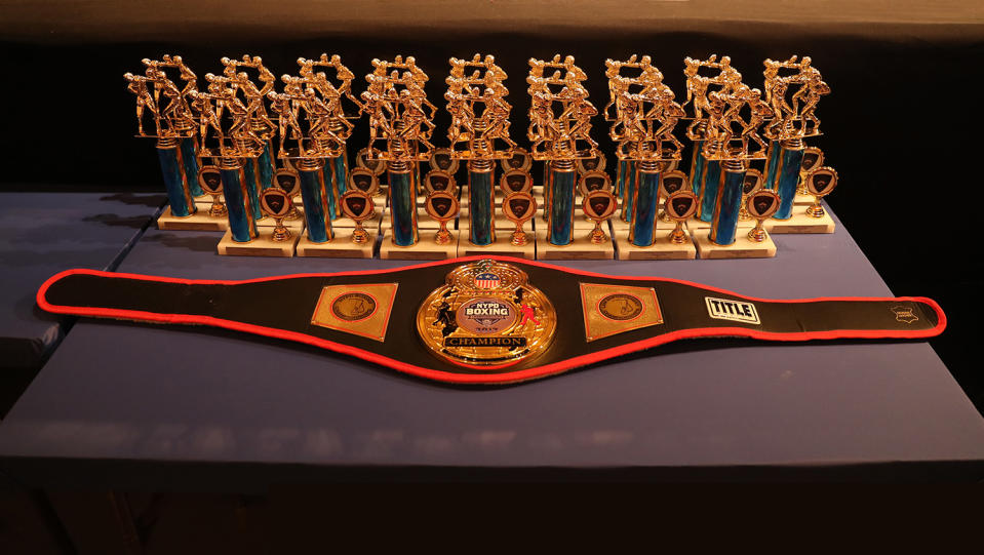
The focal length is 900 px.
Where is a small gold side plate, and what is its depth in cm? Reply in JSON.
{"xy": [356, 309], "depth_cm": 130.7}
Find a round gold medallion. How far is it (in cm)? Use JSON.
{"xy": [486, 316], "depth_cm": 126.7}
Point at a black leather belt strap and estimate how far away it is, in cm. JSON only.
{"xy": [419, 281], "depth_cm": 136.8}
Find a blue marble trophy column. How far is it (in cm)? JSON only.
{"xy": [727, 202], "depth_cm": 142.7}
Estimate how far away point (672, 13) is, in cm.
156.9
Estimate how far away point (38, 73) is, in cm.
159.8
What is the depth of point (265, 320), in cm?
128.5
